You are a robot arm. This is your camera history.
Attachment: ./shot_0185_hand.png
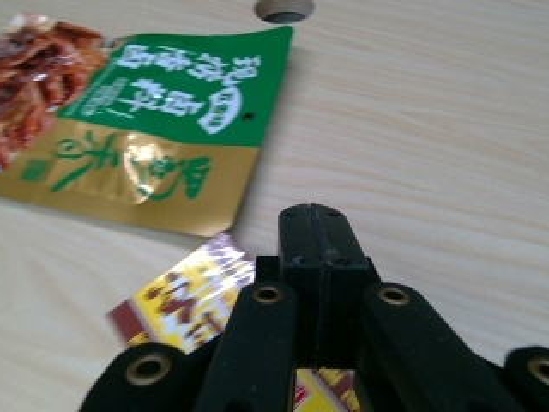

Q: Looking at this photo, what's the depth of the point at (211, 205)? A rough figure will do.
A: From the lens, the point at (211, 205) is about 189mm away.
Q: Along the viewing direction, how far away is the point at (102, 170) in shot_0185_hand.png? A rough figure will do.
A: Looking through the camera, the point at (102, 170) in shot_0185_hand.png is about 210mm away.
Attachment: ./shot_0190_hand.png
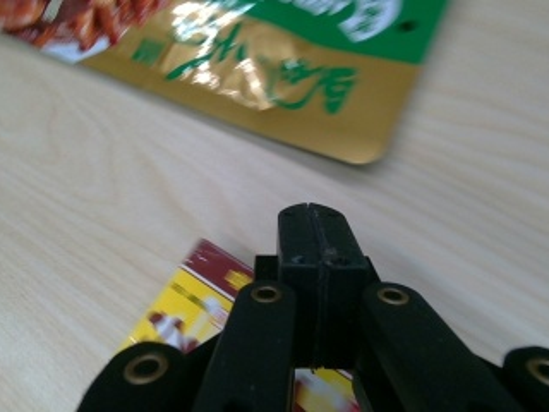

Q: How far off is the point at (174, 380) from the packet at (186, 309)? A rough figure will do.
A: The vector from the packet at (186, 309) to the point at (174, 380) has a length of 90mm.
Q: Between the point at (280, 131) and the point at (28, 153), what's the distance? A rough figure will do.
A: Measured in 3D, the distance from the point at (280, 131) to the point at (28, 153) is 118mm.
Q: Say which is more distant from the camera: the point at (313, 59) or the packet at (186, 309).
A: Between the point at (313, 59) and the packet at (186, 309), the greater distance from the camera belongs to the point at (313, 59).
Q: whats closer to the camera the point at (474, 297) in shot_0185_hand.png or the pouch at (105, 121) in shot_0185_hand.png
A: Depth-wise, of the point at (474, 297) in shot_0185_hand.png and the pouch at (105, 121) in shot_0185_hand.png, the nearer is the point at (474, 297) in shot_0185_hand.png.
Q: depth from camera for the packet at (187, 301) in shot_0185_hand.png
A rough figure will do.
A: In camera coordinates, the packet at (187, 301) in shot_0185_hand.png has a depth of 149mm.
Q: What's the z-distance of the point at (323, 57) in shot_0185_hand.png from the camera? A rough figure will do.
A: The point at (323, 57) in shot_0185_hand.png is at a depth of 265mm.
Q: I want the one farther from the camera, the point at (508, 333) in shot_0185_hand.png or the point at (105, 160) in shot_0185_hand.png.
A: Out of the point at (508, 333) in shot_0185_hand.png and the point at (105, 160) in shot_0185_hand.png, the one further from the camera is the point at (105, 160) in shot_0185_hand.png.
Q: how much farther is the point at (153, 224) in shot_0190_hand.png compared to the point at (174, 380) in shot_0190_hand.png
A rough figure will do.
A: The point at (153, 224) in shot_0190_hand.png is farther from the camera than the point at (174, 380) in shot_0190_hand.png by 102mm.
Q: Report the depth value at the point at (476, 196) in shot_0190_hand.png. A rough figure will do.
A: Looking through the camera, the point at (476, 196) in shot_0190_hand.png is about 153mm away.
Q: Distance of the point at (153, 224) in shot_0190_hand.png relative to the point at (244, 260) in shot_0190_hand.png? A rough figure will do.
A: Measured point to point, the point at (244, 260) in shot_0190_hand.png and the point at (153, 224) in shot_0190_hand.png are 41mm apart.
